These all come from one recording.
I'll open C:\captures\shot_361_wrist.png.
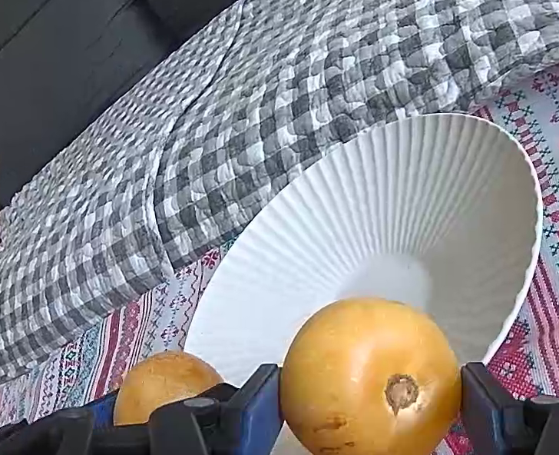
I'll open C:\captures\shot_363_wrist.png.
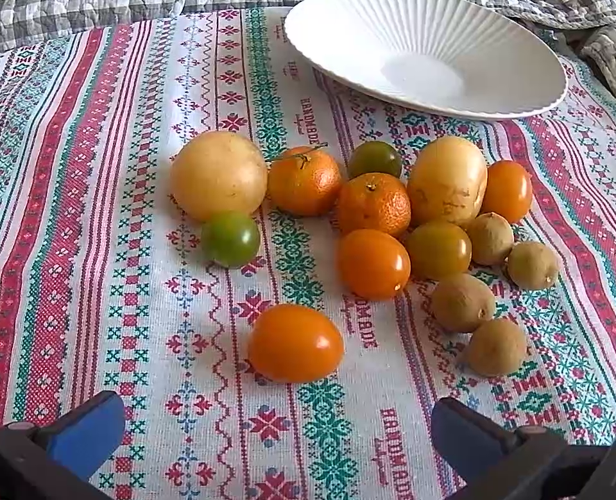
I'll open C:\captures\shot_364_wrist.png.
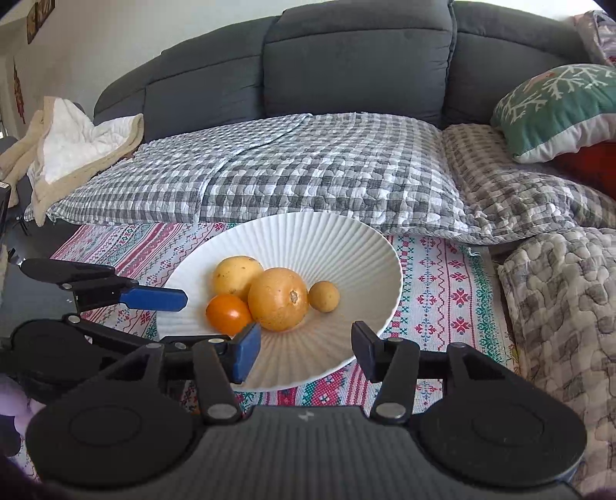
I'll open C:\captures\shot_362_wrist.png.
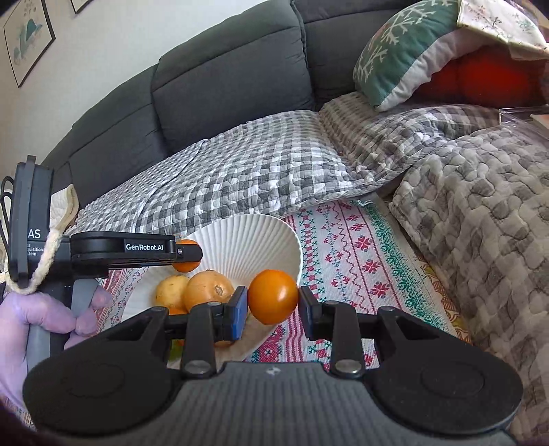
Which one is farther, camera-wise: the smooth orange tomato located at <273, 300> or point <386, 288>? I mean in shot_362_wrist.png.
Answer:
Point <386, 288>
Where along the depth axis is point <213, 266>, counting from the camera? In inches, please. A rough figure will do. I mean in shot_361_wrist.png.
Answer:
Roughly 17 inches
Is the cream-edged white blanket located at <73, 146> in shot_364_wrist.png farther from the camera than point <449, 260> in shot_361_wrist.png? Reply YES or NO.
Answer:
YES
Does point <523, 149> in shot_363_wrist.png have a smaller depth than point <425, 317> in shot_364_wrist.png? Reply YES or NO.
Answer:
NO
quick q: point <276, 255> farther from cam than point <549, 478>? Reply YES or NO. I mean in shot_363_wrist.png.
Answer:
YES
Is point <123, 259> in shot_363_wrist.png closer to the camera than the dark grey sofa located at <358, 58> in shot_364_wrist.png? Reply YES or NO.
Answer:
YES
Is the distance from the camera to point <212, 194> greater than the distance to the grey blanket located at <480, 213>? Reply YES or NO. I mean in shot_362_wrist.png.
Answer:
YES
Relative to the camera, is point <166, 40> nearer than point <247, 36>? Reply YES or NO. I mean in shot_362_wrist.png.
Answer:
NO
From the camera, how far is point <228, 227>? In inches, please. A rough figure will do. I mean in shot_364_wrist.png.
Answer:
Roughly 15 inches
